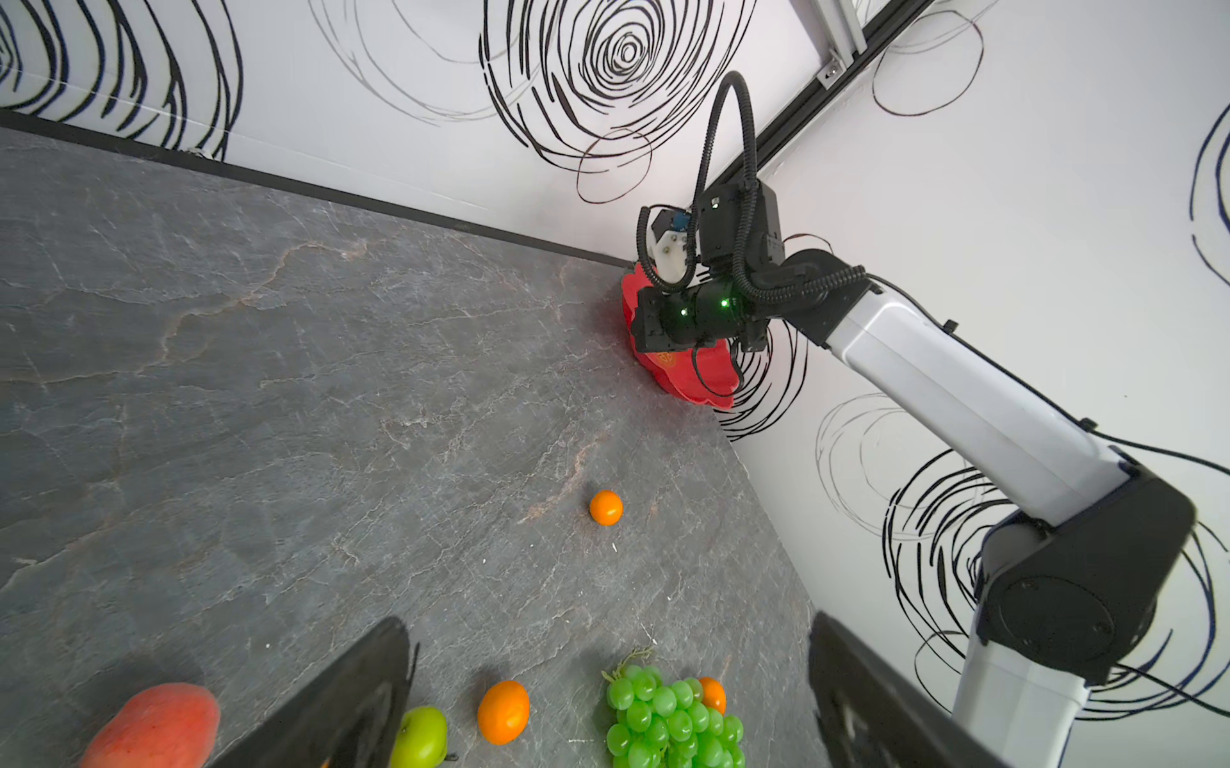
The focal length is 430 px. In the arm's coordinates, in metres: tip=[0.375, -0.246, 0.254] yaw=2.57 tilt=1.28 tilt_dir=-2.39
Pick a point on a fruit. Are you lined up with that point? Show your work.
Fruit: pixel (506, 702)
Spot straight below the gripper: (319, 738)
Error right in the picture ≈ 0.096 m
Error up in the picture ≈ 0.020 m
Picture right, in the arm's axes = (cos(yaw), sin(yaw)) = (cos(2.57), sin(2.57)) = (-0.841, 0.541)
Picture up, in the arm's axes = (-sin(yaw), cos(yaw)) = (-0.541, -0.841)
Move = error right × picture right + error up × picture up = 0.096 × (-0.841, 0.541) + 0.020 × (-0.541, -0.841) = (-0.092, 0.035) m
New position = tip + move = (0.375, -0.246) + (-0.092, 0.035) = (0.283, -0.211) m
Length of the move = √((-0.092)² + 0.035²) = 0.098 m
Lined up (within 0.02 m)? 0.098 ≥ 0.02, so no
